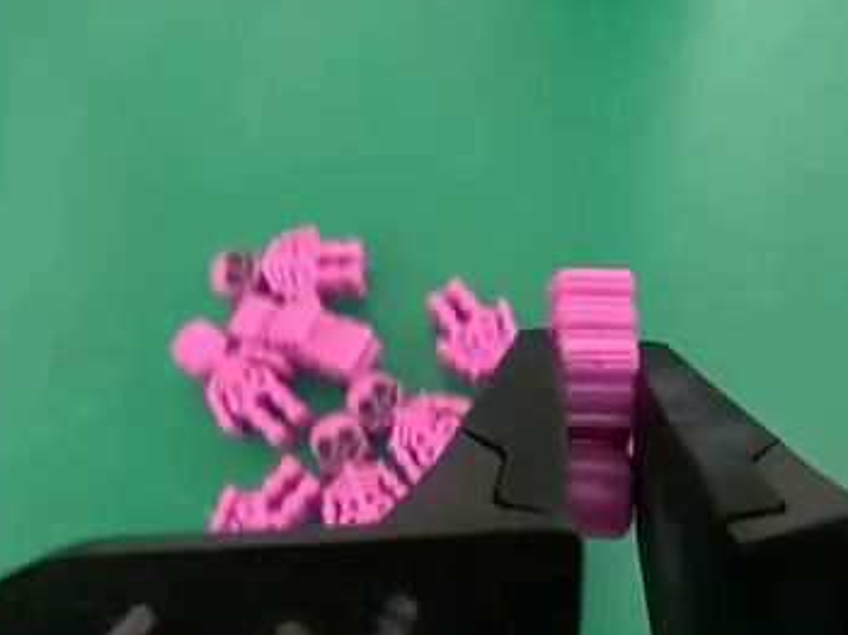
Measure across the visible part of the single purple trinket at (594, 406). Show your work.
True size: about 3.8 cm
Opposite edges: (594, 270), (594, 536)
Size in pixels = 536 - 270 = 266 px
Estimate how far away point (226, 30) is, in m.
0.241
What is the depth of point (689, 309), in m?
0.188
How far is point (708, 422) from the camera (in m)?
0.079
